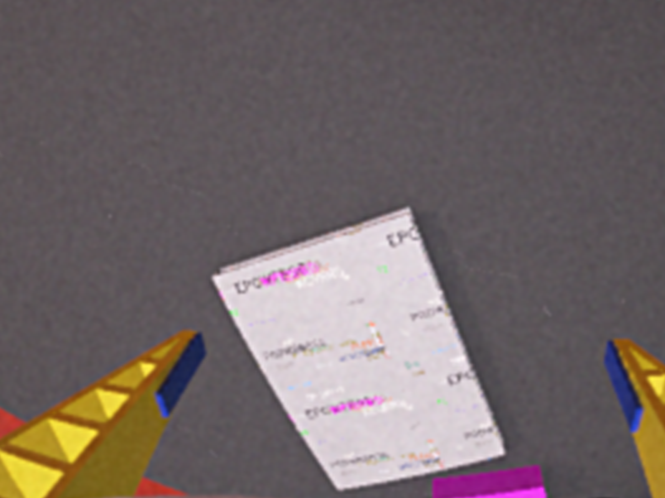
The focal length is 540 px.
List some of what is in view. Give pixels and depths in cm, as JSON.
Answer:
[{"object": "book", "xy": [365, 352], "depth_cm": 34.0}, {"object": "block", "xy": [491, 496], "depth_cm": 35.8}]

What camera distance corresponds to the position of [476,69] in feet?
0.888

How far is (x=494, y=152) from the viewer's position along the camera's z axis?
28.6 cm

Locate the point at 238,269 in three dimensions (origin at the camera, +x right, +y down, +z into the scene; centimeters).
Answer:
(-5.8, 1.3, 33.4)

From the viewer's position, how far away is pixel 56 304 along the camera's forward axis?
398mm

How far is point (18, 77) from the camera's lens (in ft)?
1.087

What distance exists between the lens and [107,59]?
312 millimetres

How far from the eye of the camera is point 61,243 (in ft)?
1.227

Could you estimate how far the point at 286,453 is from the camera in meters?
0.407

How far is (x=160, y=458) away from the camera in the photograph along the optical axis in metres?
0.443
